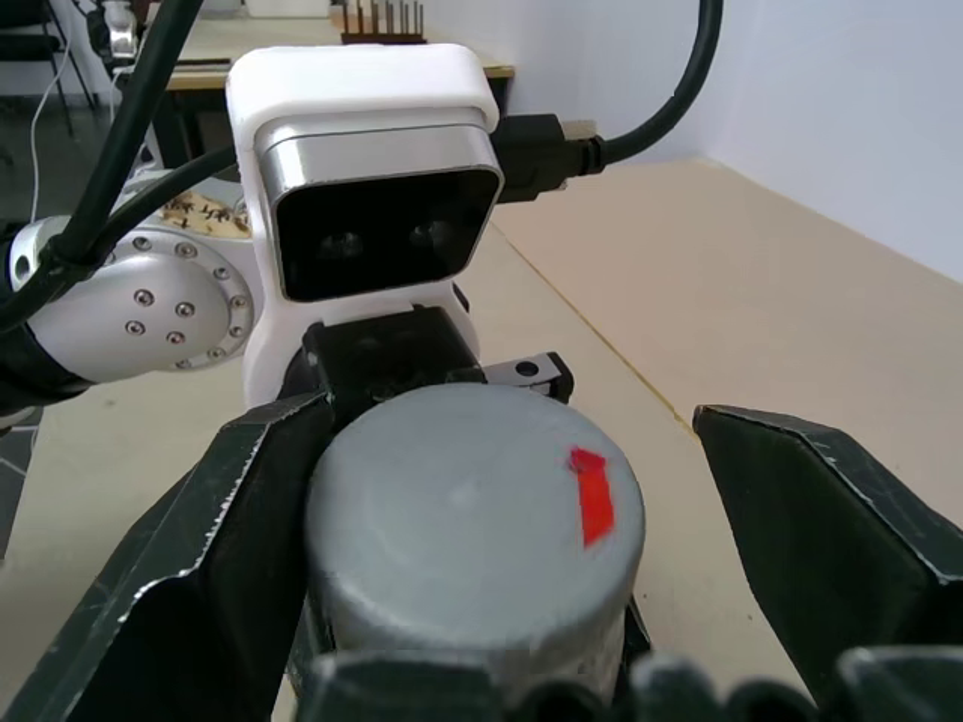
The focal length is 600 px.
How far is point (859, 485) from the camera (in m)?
0.065
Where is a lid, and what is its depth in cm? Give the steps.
Location: (473, 519)
Opposite edges: (307, 500), (636, 566)
Span in pixels = sqrt((636 - 307)^2 + (566 - 500)^2) = 336 px
Real span ≈ 4.4 cm
Depth = focal length * real span / span in pixels = 600 * 4.4 / 336 = 7.9 cm
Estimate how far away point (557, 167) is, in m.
0.136
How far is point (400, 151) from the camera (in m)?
0.105
